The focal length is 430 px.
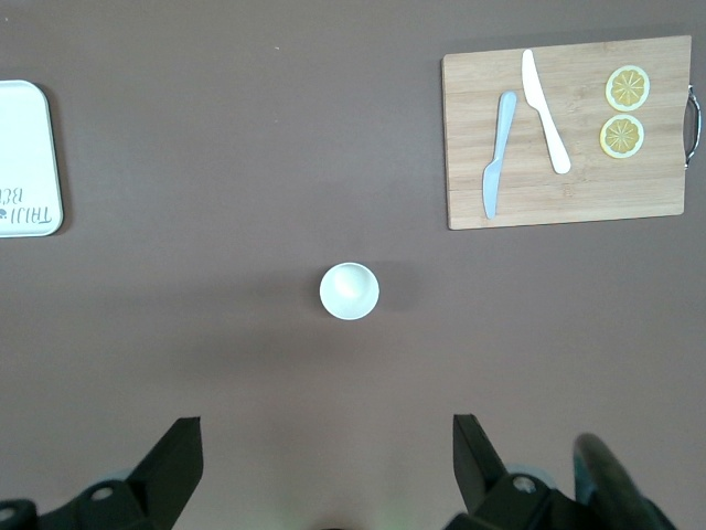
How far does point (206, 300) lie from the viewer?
25.36 inches

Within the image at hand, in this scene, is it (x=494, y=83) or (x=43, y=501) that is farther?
(x=43, y=501)

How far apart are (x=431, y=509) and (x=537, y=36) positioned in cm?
72.3

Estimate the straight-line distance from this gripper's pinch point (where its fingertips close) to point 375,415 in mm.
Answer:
528

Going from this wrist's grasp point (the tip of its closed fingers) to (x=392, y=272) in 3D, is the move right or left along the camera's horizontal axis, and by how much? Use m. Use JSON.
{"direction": "right", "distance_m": 0.064}

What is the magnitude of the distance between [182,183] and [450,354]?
471mm

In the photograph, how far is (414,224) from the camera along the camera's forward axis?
620 mm

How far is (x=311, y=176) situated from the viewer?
2.018 feet

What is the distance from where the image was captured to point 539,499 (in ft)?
0.322

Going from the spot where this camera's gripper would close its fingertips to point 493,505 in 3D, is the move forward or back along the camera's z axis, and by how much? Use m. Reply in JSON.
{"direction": "back", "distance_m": 0.066}

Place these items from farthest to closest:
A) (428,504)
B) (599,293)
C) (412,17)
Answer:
1. (428,504)
2. (599,293)
3. (412,17)

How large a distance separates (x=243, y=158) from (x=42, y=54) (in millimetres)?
319

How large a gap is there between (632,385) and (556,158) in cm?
36.4

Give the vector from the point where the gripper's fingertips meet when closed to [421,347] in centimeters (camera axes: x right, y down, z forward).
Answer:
(11.1, 6.2, 48.1)

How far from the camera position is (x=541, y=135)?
1.930ft

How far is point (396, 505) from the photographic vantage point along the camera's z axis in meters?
0.680

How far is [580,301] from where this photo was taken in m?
0.628

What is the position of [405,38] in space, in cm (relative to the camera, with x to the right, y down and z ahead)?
(6.9, -31.6, 58.6)

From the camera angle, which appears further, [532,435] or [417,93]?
[532,435]

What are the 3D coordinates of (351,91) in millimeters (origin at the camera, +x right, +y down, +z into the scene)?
(-6, -246, 597)

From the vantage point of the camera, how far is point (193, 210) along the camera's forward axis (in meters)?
0.626

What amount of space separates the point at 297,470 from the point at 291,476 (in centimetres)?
1.3

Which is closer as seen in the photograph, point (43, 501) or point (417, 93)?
point (417, 93)

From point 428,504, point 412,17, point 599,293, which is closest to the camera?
point 412,17

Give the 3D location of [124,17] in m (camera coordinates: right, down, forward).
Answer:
(-0.325, -0.350, 0.592)

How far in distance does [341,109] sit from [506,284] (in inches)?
13.67

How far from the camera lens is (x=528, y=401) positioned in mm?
651
